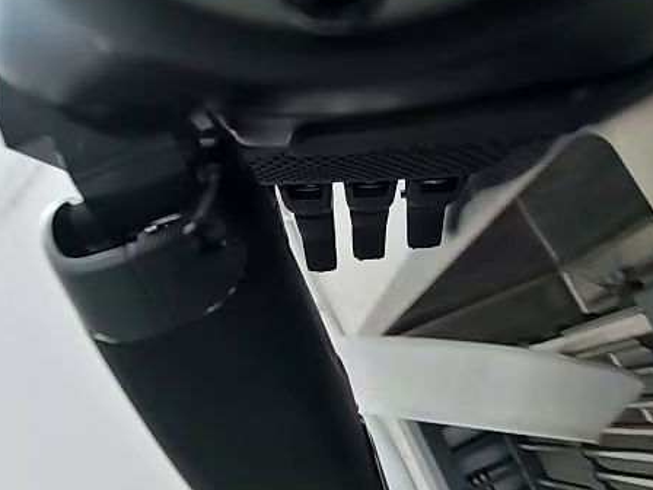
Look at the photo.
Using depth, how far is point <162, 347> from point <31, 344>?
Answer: 21.9 inches
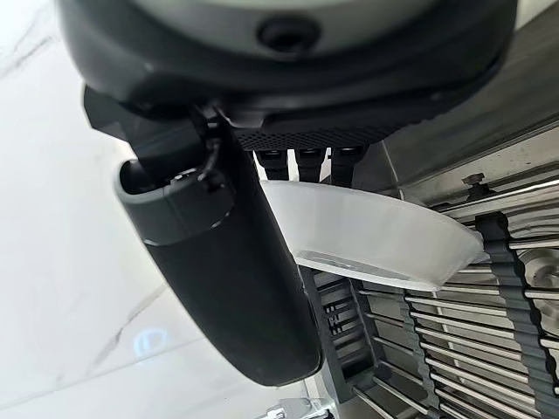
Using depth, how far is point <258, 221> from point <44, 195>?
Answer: 19.7 inches
